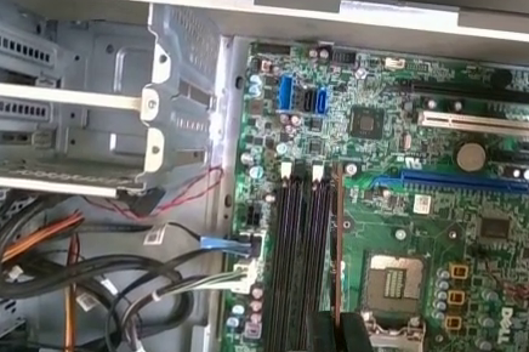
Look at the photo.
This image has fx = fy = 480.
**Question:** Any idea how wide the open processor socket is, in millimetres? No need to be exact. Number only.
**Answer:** 40

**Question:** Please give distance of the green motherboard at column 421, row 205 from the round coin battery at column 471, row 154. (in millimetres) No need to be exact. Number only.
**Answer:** 49

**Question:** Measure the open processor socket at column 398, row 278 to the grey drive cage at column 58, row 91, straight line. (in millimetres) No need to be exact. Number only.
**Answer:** 248

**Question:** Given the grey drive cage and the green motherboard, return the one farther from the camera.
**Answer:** green motherboard

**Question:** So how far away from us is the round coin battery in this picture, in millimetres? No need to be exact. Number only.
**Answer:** 331

